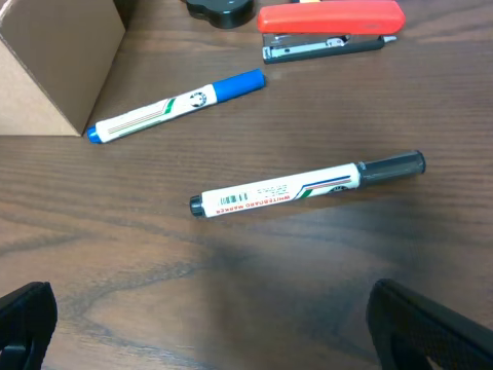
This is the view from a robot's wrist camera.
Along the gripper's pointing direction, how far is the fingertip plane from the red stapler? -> 19.6 centimetres
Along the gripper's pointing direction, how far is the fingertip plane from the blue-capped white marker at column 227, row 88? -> 18.3 centimetres
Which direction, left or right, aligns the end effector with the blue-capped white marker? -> right
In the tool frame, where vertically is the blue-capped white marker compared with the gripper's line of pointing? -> 3.2 centimetres up
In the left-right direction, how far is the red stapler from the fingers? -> 7.3 centimetres right
